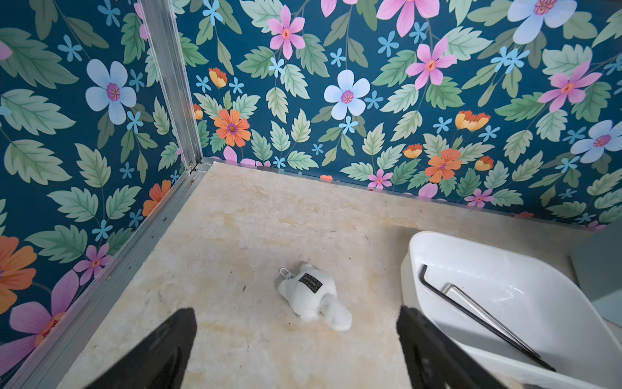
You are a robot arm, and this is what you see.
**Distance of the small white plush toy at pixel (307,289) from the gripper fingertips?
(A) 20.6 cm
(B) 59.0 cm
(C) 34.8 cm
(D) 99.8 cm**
A

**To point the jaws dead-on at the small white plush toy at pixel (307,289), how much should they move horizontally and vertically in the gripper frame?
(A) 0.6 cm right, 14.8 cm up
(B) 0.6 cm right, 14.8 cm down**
B

